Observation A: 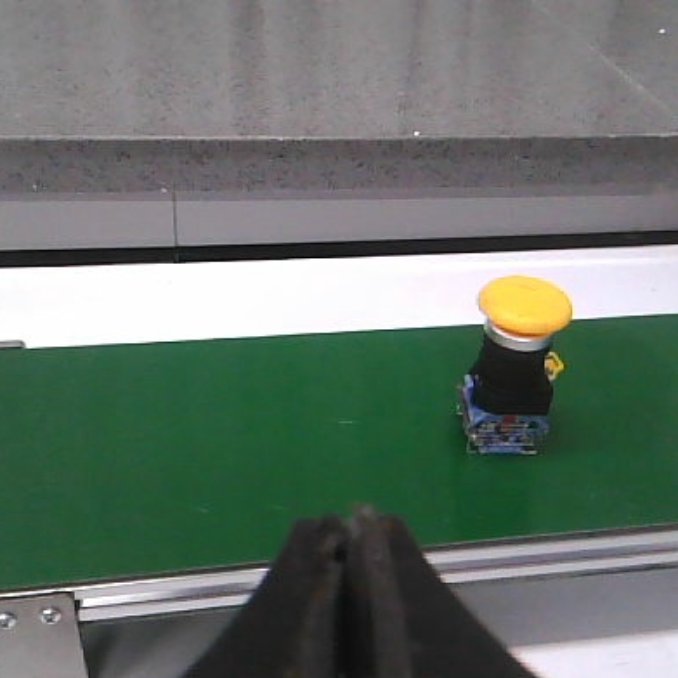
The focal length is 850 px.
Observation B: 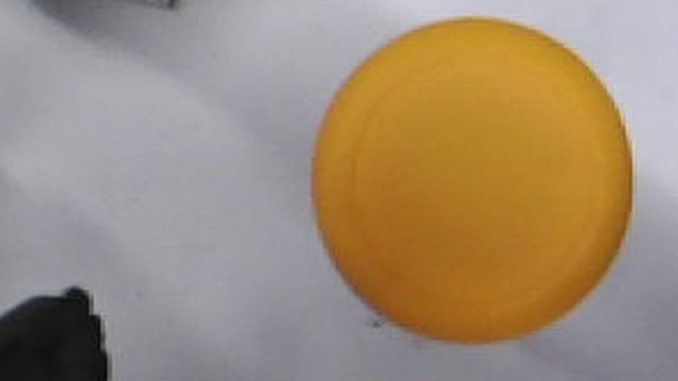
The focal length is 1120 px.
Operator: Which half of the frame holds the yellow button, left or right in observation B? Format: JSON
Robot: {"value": "right"}
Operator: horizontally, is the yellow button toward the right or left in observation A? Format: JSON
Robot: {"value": "right"}
